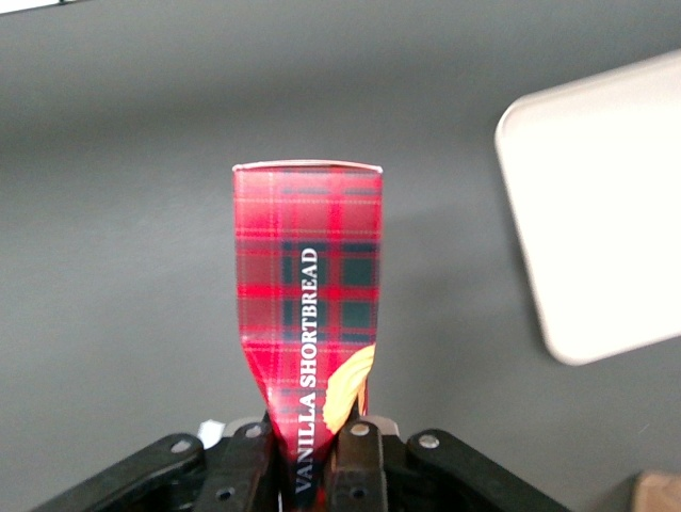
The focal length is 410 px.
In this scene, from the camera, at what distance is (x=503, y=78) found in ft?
1.312

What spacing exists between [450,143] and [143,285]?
0.328 metres

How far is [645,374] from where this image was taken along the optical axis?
0.422m

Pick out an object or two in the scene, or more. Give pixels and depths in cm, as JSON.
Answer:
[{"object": "box", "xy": [309, 309], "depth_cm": 11.5}]

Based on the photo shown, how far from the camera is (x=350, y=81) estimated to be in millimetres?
396

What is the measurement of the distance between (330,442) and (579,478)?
1.438 feet

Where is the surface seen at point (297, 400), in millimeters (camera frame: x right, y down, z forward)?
(-12, 41, 117)

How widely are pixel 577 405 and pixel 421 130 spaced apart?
1.061 feet

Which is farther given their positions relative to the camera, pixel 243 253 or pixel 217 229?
pixel 217 229

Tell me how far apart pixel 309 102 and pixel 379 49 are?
0.276 feet

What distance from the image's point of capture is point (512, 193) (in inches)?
15.91

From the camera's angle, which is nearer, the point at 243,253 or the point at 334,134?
the point at 243,253

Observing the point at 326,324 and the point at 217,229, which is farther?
the point at 217,229

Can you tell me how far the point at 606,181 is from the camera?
0.407 metres

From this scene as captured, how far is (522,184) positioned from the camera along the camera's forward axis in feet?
1.324

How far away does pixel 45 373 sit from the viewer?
402 millimetres

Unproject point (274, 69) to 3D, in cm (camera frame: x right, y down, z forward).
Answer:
(-6.3, -17.6, 39.3)

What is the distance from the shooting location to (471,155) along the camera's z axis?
40.3 cm
